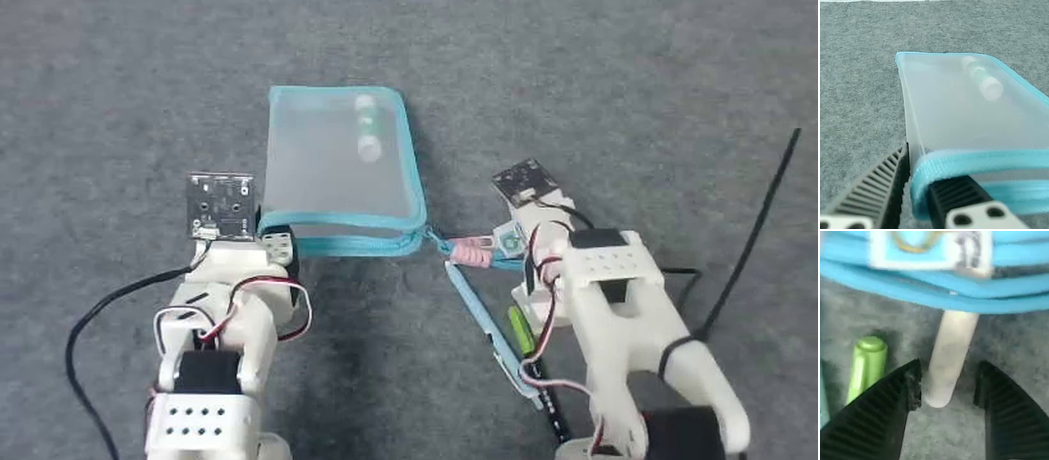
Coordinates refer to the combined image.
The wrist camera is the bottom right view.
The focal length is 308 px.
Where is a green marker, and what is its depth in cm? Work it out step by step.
Position in the image: (863, 363)
Edges: (851, 368), (884, 372)
Size in pixels = √((884 − 851)² + (372 − 368)²) = 33 px
Real size ≈ 1.2 cm
Depth = focal length × real size / size in pixels = 308 × 1.2 / 33 = 11.2 cm
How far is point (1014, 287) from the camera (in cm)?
9.9
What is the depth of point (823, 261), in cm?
9.2
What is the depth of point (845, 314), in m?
0.12
